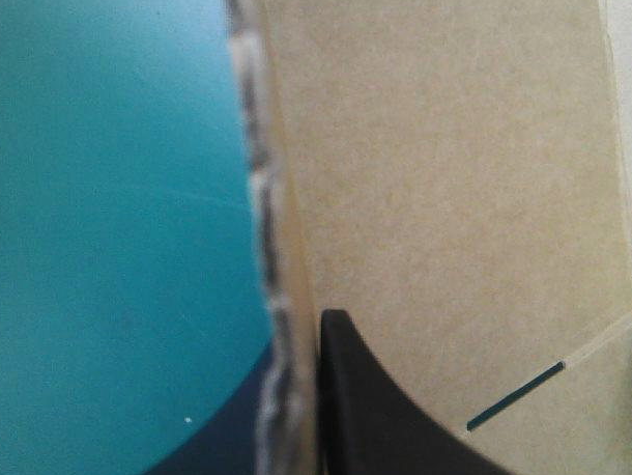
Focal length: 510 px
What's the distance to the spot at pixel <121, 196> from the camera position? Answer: ~33.9 cm.
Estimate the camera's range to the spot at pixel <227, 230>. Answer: ~31.9 cm.
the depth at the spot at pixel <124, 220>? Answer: ~34.0 cm.
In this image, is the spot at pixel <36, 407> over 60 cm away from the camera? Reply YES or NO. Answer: NO.
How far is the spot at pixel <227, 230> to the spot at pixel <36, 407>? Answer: ~20.0 cm.
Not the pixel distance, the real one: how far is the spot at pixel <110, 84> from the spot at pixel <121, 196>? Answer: ~7.4 cm.
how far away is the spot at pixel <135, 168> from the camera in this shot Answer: ~33.4 cm.
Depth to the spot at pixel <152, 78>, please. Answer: ~32.4 cm.
